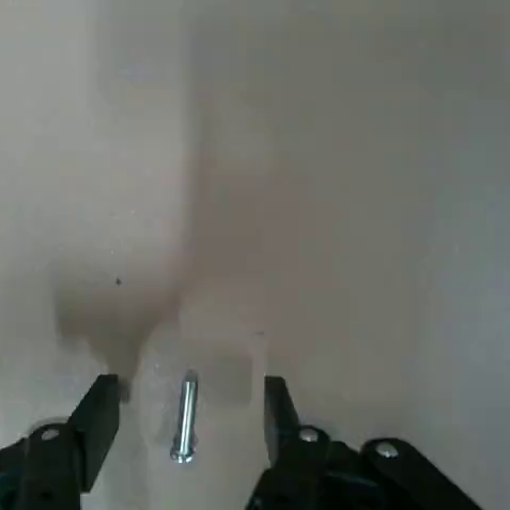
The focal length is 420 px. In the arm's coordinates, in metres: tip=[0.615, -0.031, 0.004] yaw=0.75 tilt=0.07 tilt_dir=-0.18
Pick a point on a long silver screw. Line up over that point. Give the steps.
Long silver screw: pixel (184, 418)
Where the gripper would land: (193, 382)
Offset right in the image ≈ -0.004 m
Offset up in the image ≈ -0.016 m
Image right, in the arm's axes = (cos(yaw), sin(yaw)) = (cos(0.75), sin(0.75)) = (0.732, 0.682)
Image up, in the arm's axes = (-sin(yaw), cos(yaw)) = (-0.682, 0.732)
Move = offset right * image right + offset up * image up = -0.004 * (0.732, 0.682) + (-0.016) * (-0.682, 0.732) = (0.008, -0.014) m
New position = tip + move = (0.615, -0.031) + (0.008, -0.014) = (0.623, -0.045) m
Distance to move = sqrt(0.008^2 + (-0.014)^2) = 0.016 m
Lined up already (within 0.02 m)? 0.016 < 0.02, so yes
